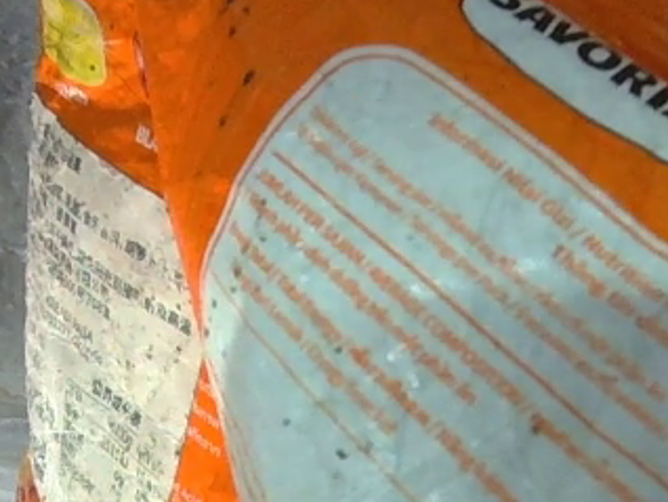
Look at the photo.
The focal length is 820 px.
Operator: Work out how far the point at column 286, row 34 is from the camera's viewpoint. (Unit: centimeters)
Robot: Roughly 7.3 cm from the viewpoint.
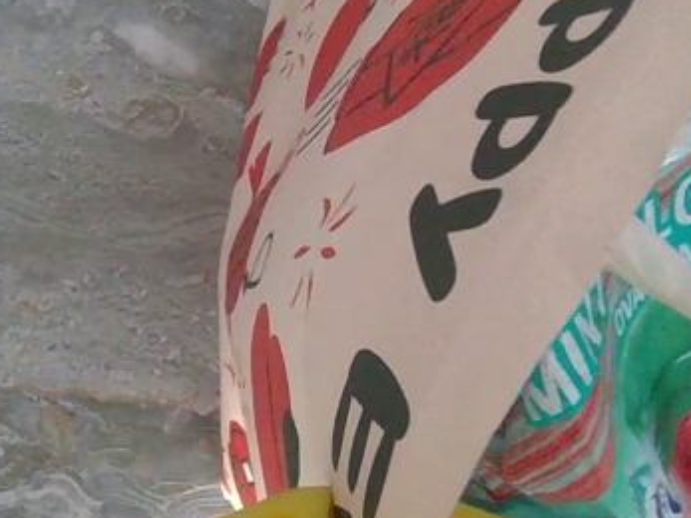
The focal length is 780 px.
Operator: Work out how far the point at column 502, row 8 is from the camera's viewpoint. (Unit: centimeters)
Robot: Roughly 9.2 cm from the viewpoint.
